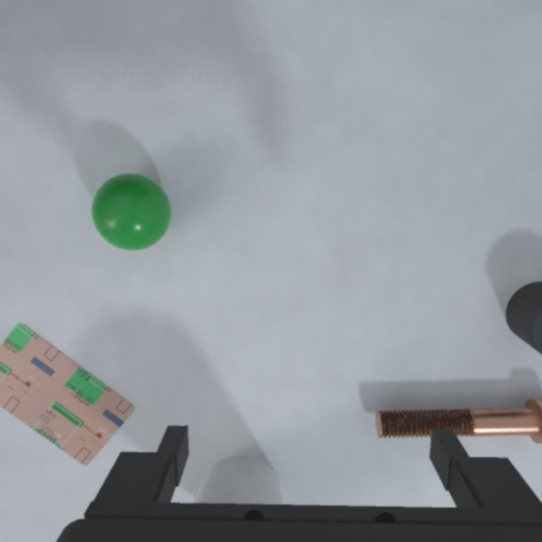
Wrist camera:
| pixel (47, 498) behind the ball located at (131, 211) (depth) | 8.2 cm |
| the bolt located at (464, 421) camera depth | 27.4 cm |
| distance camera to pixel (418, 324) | 28.0 cm |
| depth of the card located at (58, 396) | 29.6 cm |
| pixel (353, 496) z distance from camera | 30.7 cm |
